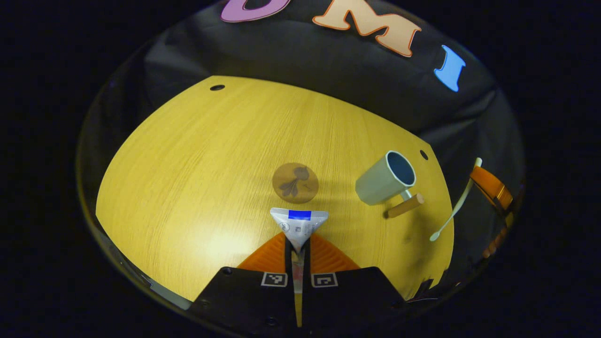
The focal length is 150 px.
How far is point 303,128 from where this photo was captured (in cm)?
35.5

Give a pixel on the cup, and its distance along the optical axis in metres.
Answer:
[386,178], 0.192 metres

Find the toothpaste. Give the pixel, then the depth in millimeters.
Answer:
(298, 224), 113 millimeters

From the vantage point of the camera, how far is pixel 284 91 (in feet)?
1.50

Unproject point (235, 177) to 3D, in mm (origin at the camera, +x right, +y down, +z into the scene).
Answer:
(-110, 10, 239)

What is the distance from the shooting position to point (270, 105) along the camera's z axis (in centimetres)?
38.6

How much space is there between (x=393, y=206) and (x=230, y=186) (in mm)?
326

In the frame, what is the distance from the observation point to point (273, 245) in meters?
0.10

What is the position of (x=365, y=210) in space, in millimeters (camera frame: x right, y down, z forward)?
(122, 81, 254)

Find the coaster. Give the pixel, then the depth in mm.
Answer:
(295, 182), 257 mm

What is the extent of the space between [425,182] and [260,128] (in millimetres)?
511

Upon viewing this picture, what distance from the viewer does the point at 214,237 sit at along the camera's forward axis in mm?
171

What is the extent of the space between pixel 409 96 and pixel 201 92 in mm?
774

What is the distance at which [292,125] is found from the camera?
352 mm

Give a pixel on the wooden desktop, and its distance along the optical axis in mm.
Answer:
[188, 178], 212 mm

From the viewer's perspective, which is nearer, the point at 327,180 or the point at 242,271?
the point at 242,271

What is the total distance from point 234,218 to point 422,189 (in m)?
0.47

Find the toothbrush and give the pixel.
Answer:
(465,195)

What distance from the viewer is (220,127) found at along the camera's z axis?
0.29 metres

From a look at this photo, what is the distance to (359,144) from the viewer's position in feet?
1.22

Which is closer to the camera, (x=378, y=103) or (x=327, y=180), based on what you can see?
(x=327, y=180)

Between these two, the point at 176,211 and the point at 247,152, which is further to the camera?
the point at 247,152
